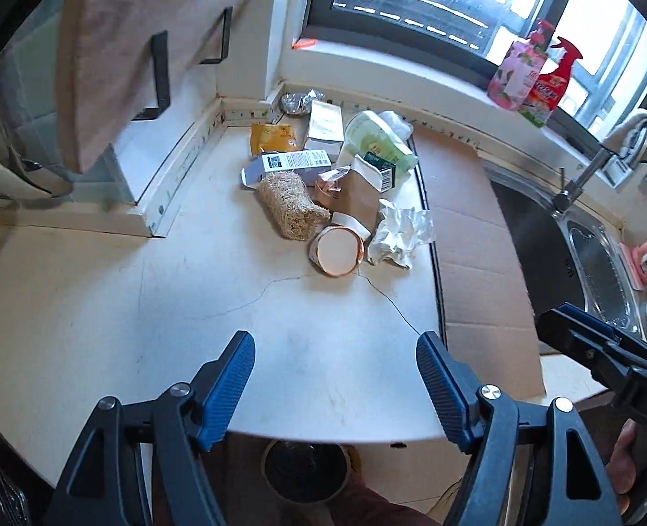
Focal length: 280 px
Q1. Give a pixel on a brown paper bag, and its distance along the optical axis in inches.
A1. (356, 195), 11.0 inches

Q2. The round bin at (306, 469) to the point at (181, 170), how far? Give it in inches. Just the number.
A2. 36.1

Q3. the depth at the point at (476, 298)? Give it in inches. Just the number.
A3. 11.5

